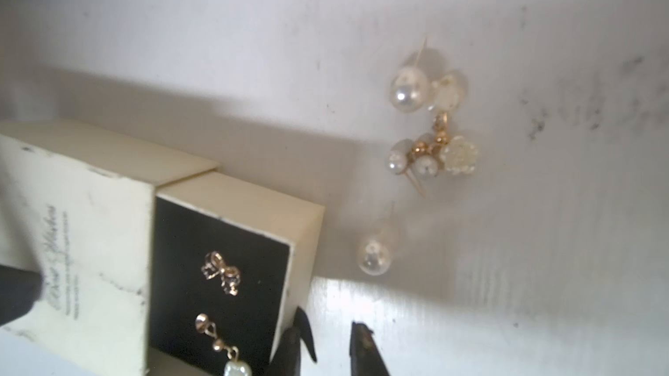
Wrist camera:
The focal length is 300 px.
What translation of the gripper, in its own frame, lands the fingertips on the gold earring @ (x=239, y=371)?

Left 30 millimeters, down 24 millimeters, forward 8 millimeters.

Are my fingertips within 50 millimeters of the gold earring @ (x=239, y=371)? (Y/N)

Y.

